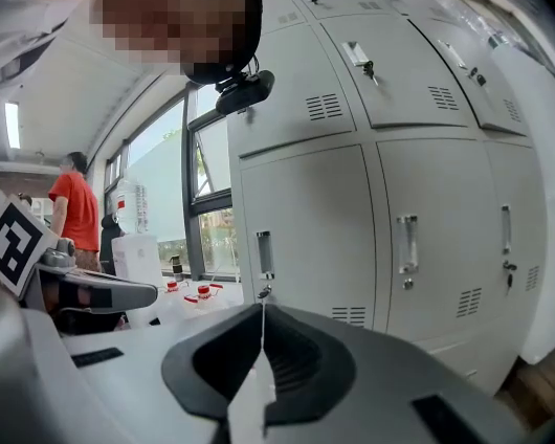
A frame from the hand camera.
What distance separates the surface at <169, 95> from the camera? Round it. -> I'd say 135 cm.
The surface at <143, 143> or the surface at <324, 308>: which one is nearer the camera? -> It's the surface at <324, 308>.
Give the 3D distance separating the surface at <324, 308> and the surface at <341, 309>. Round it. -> It comes to 4 cm.
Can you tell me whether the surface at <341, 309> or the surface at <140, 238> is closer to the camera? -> The surface at <341, 309>.
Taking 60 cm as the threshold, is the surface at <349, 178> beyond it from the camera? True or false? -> False
